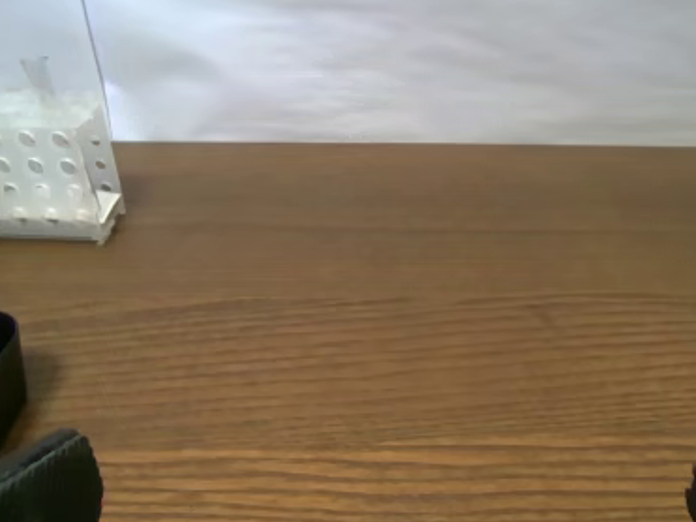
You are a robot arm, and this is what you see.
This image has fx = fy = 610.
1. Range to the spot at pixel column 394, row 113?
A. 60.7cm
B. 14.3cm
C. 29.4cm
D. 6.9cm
A. 60.7cm
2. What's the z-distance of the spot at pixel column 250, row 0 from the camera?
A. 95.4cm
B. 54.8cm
B. 54.8cm
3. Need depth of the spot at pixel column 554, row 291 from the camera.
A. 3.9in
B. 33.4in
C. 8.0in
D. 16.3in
D. 16.3in
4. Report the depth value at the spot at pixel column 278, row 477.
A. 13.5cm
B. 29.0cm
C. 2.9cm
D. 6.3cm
B. 29.0cm
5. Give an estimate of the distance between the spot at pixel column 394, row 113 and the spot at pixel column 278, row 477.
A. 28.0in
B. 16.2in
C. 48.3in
B. 16.2in
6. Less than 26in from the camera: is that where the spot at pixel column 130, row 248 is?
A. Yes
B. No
A. Yes
